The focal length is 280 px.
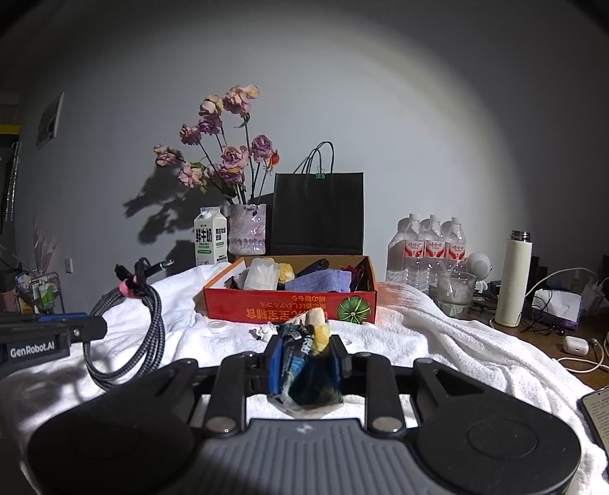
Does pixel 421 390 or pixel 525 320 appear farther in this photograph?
pixel 525 320

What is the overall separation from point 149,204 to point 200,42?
735 mm

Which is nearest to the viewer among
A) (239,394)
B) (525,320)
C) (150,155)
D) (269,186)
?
(239,394)

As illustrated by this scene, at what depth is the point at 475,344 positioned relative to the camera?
13.56 inches

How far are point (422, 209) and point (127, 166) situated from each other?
1.200m

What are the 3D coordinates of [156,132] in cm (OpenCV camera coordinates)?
(-62.0, -58.7, 94.5)

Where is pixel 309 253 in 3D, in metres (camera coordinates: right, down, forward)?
(0.008, -0.059, 0.775)

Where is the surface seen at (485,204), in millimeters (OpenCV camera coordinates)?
(546, -215, 719)

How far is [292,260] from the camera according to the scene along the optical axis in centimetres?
72.4

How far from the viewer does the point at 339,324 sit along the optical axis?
0.490 m

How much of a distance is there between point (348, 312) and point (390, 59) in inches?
31.82

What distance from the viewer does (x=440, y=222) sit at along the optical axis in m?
0.768

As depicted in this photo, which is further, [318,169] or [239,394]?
[318,169]

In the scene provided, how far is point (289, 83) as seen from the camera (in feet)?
2.577

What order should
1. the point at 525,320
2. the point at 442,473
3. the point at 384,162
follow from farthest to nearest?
the point at 384,162, the point at 525,320, the point at 442,473

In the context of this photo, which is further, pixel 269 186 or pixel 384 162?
pixel 269 186

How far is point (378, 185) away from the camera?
79.5 centimetres

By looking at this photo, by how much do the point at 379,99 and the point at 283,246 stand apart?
54.8 centimetres

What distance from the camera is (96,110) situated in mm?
1010

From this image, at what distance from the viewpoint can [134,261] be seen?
1.102 m

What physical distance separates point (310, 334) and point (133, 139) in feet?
4.278

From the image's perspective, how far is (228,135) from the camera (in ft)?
2.851

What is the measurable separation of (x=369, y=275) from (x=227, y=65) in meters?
0.918
